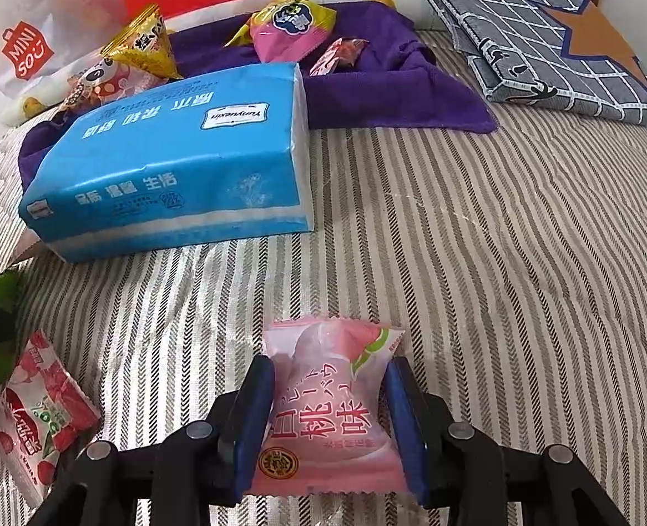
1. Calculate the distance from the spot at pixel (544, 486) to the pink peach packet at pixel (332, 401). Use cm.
My estimate is 6.5 cm.
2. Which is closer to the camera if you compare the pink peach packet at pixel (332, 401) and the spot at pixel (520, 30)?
It's the pink peach packet at pixel (332, 401).
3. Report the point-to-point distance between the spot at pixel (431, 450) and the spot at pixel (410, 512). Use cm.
Best guess: 5.7 cm.
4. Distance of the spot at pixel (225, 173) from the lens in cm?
That's 12.7 cm.
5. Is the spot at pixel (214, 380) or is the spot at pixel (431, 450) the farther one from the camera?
Farther: the spot at pixel (214, 380)
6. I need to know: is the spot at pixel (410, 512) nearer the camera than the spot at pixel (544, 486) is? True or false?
False
